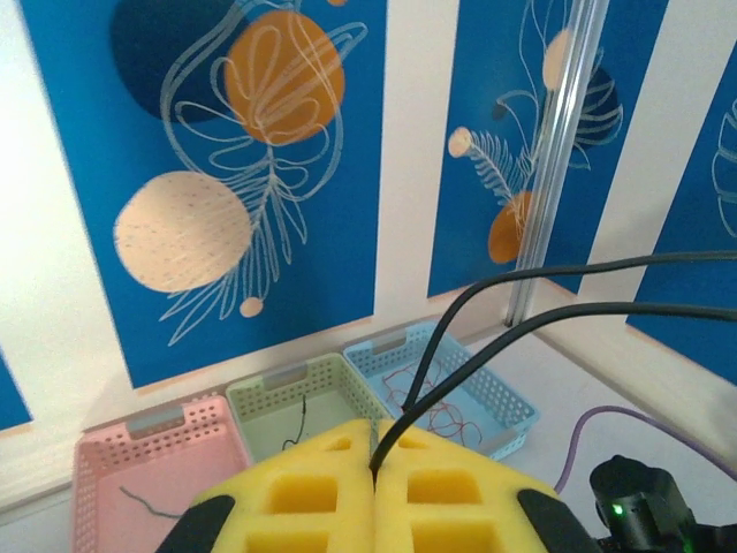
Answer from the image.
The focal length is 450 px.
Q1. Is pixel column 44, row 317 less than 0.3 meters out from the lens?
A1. no

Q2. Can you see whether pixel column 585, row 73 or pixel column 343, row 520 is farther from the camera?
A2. pixel column 585, row 73

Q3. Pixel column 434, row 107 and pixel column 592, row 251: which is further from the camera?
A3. pixel column 592, row 251

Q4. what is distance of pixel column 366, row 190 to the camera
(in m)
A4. 0.723

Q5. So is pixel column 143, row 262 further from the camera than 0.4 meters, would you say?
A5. yes

